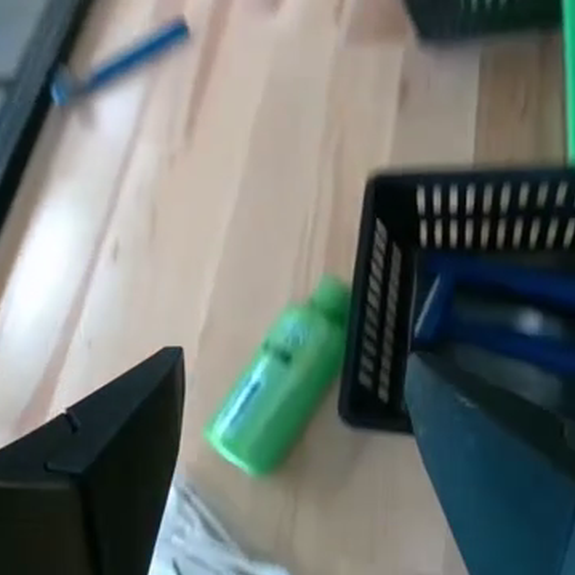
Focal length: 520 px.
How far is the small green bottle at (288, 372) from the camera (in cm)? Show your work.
Actual size ≈ 3.7 cm
Edge pixels: (256, 351), (323, 395)
Size in the image = sqrt((323 - 256)^2 + (395 - 351)^2) = 80 px
Depth = focal length * actual size / size in the image = 520 * 3.7 / 80 = 24.1 cm
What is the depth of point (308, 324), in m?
0.243
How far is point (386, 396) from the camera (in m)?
0.222
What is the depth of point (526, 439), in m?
0.068
